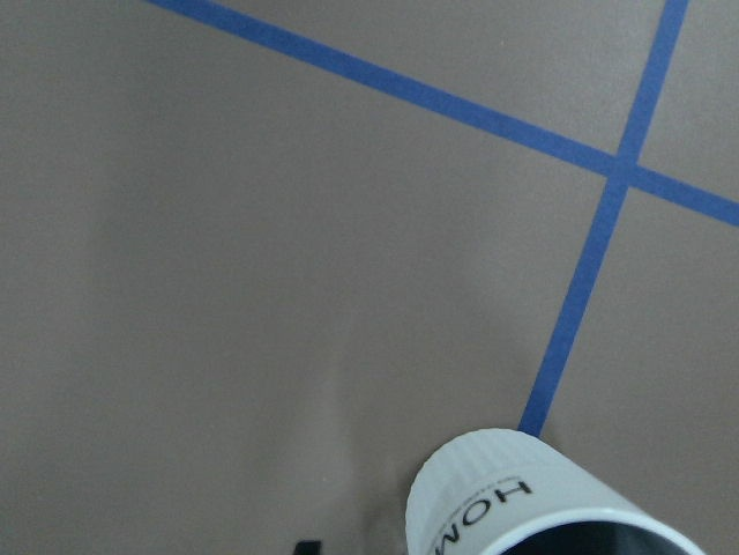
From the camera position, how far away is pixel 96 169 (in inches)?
8.94

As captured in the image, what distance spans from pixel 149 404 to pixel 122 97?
0.429ft

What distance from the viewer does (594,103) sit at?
233mm

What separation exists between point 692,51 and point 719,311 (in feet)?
0.377

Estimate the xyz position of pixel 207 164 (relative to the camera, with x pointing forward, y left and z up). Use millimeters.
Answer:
(228, 70, 47)

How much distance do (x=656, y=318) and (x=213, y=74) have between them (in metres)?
0.218

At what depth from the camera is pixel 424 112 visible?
0.231 metres

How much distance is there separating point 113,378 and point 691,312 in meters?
0.249

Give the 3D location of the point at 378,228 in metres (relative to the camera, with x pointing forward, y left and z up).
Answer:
(0.229, -0.003, 0.020)

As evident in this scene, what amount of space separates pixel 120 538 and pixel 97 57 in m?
0.204

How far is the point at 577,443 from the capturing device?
0.753 ft

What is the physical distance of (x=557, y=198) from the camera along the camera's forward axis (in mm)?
232

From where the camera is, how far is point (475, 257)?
23.0 cm

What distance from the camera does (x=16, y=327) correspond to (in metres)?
0.225

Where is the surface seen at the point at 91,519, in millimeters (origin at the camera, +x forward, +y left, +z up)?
(223, 117, -102)

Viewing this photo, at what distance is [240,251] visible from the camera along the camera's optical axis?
8.96 inches

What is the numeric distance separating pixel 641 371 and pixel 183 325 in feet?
0.648

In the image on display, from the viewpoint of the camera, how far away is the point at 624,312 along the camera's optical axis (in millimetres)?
231
